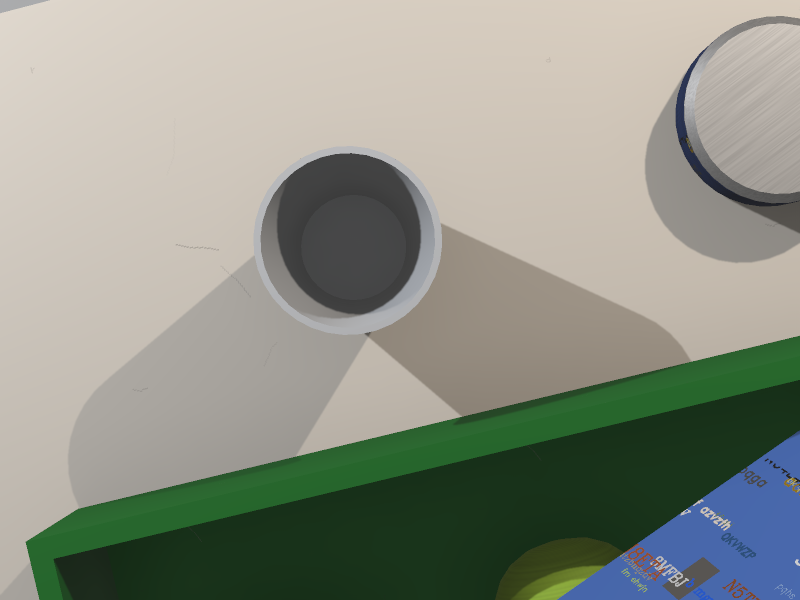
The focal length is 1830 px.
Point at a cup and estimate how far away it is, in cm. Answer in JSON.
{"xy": [347, 240], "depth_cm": 85.6}
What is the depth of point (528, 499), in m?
0.86
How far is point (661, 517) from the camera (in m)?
0.86
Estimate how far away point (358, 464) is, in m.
0.74
